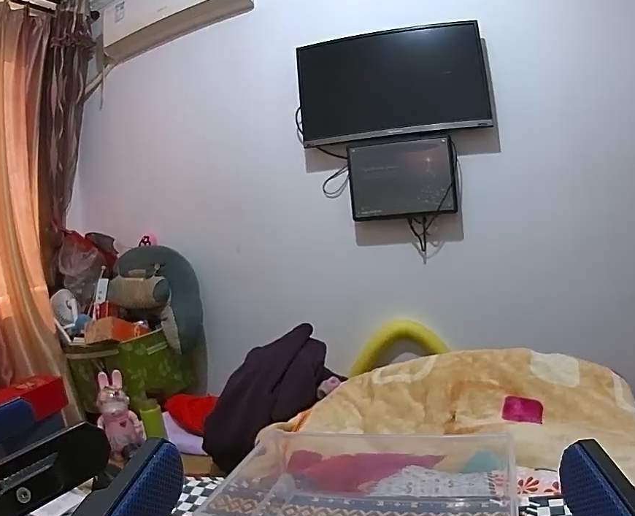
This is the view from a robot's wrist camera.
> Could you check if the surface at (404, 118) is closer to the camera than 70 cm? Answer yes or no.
no
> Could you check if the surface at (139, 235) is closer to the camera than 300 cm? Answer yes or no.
yes
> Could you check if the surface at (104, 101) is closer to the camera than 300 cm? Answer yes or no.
yes
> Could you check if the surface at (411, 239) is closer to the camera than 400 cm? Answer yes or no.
yes
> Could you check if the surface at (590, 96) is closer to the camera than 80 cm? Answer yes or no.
no
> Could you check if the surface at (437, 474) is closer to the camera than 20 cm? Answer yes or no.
no
